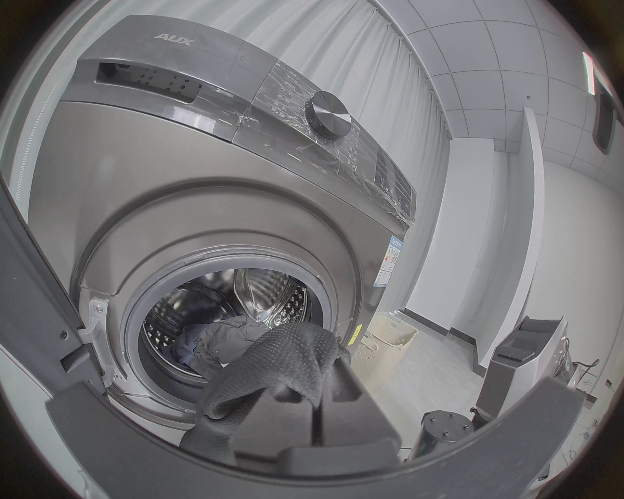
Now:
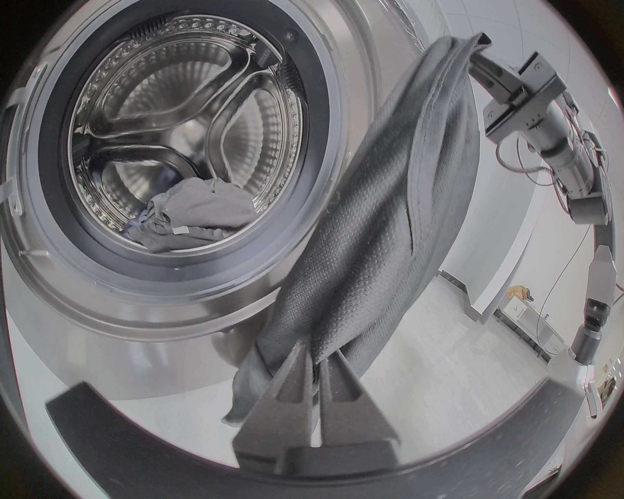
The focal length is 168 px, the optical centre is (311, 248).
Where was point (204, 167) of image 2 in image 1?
[232, 295]
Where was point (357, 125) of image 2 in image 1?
[343, 308]
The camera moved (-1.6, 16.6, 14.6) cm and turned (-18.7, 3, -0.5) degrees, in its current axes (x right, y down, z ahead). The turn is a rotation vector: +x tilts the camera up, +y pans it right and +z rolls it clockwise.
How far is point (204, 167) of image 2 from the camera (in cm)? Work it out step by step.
Same point in image 1: (232, 295)
Lens distortion: too large to triangulate
Depth by eye: about 32.1 cm
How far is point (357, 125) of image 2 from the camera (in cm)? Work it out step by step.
Same point in image 1: (343, 308)
Lens distortion: too large to triangulate
Depth by eye: about 18.0 cm
